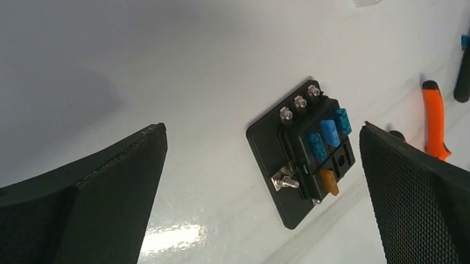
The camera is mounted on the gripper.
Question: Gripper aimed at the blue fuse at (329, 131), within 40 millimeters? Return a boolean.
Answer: False

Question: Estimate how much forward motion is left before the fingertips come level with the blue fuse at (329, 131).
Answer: Around 40 millimeters.

